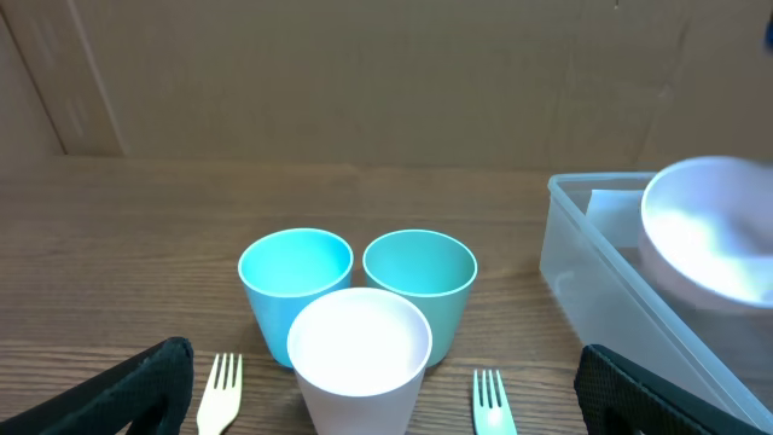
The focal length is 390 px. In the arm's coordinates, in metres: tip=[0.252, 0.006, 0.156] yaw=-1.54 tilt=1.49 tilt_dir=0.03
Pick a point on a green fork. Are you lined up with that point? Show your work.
Green fork: at (492, 416)
Going straight down, the gripper lands: below the image
Offset right in the image ≈ 0.075 m
Offset up in the image ≈ 0.091 m
Image right, in the arm's axes = (cos(yaw), sin(yaw)) = (cos(-1.54), sin(-1.54)) = (0.031, -1.000)
Image up, in the arm's axes = (-sin(yaw), cos(yaw)) = (1.000, 0.031)
Move = offset right * image right + offset up * image up = 0.075 * (0.031, -1.000) + 0.091 * (1.000, 0.031) = (0.093, -0.072) m
New position = tip + move = (0.252, 0.006) + (0.093, -0.072) = (0.345, -0.066) m
Distance to move = sqrt(0.093^2 + (-0.072)^2) = 0.118 m
Lined up (within 0.02 m)? 0.118 >= 0.02, so no
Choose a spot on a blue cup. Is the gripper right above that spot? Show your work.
Blue cup: at (296, 264)
Going straight down, the gripper lands: below the image
Offset right in the image ≈ -0.067 m
Offset up in the image ≈ 0.177 m
Image right, in the arm's axes = (cos(yaw), sin(yaw)) = (cos(-1.54), sin(-1.54)) = (0.031, -1.000)
Image up, in the arm's axes = (-sin(yaw), cos(yaw)) = (1.000, 0.031)
Move = offset right * image right + offset up * image up = -0.067 * (0.031, -1.000) + 0.177 * (1.000, 0.031) = (0.175, 0.072) m
New position = tip + move = (0.252, 0.006) + (0.175, 0.072) = (0.427, 0.078) m
Distance to move = sqrt(0.175^2 + 0.072^2) = 0.189 m
Lined up (within 0.02 m)? 0.189 >= 0.02, so no
